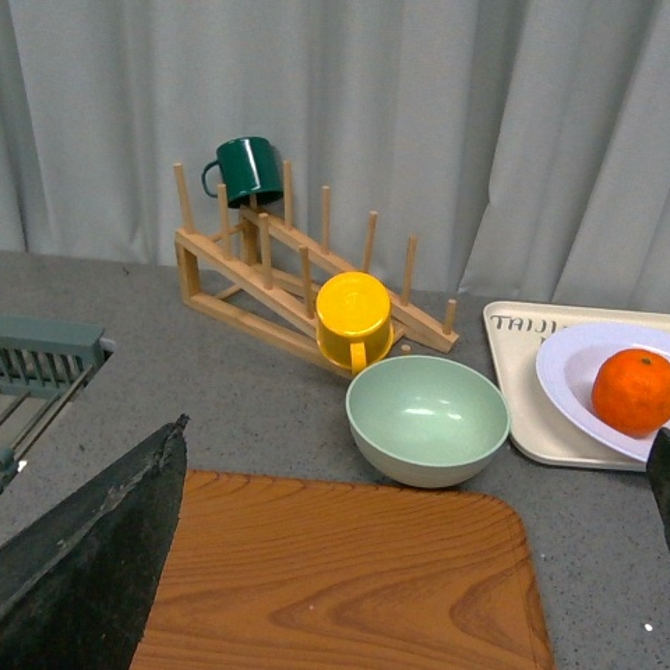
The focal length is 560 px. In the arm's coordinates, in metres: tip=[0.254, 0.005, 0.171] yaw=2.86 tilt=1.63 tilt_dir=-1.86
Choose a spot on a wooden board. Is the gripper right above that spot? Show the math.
Wooden board: pixel (292, 572)
Spot straight below the gripper: below the image
Gap right in the image ≈ -0.049 m
Gap up in the image ≈ 0.191 m
Image right, in the arm's axes = (cos(yaw), sin(yaw)) = (cos(2.86), sin(2.86)) = (-0.961, 0.278)
Image up, in the arm's axes = (-sin(yaw), cos(yaw)) = (-0.278, -0.961)
Move = gap right * image right + gap up * image up = -0.049 * (-0.961, 0.278) + 0.191 * (-0.278, -0.961) = (-0.006, -0.197) m
Goal = tip + move = (0.254, 0.005) + (-0.006, -0.197) = (0.248, -0.192) m
Length of the move = sqrt((-0.006)^2 + (-0.197)^2) = 0.197 m
Lined up (within 0.02 m)? 0.197 >= 0.02, so no
